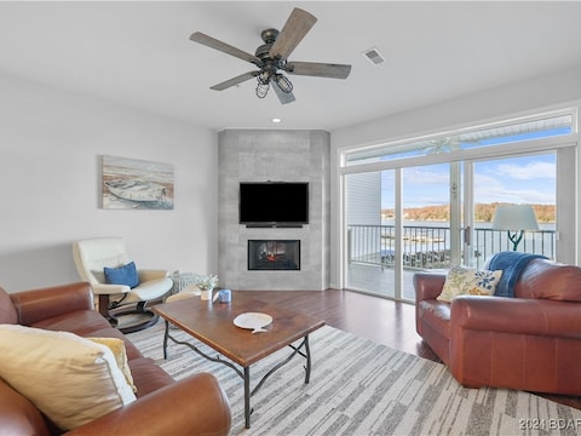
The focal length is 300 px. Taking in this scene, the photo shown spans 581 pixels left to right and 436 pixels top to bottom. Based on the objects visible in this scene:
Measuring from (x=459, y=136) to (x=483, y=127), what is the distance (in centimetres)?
27

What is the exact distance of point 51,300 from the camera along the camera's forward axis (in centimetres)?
202

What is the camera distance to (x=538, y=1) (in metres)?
2.01

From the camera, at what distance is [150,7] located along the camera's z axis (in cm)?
195

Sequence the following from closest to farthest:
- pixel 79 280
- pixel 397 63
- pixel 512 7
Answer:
pixel 512 7, pixel 397 63, pixel 79 280

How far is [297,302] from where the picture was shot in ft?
13.3

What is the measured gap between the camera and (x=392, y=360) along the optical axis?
244 cm

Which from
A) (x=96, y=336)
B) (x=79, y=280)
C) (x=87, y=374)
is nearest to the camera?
(x=87, y=374)

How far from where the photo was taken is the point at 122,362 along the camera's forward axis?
114 cm

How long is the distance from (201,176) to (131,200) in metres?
1.14

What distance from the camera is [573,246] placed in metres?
3.01

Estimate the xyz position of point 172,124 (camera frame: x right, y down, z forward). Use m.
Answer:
(-1.72, -1.35, 4.18)

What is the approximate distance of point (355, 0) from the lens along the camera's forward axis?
75.9 inches

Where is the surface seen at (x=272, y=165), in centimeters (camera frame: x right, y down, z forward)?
(-30, -84, 469)

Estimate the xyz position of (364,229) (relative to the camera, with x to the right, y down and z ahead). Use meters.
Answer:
(1.18, 0.18, 4.80)

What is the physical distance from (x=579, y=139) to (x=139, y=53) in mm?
4084

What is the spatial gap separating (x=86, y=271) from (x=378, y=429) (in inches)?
116

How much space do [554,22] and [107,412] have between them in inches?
136

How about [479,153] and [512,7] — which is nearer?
[512,7]

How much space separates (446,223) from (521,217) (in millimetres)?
936

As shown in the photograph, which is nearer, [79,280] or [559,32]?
[559,32]

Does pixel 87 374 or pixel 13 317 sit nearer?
pixel 87 374

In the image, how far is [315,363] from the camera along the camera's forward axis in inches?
92.7
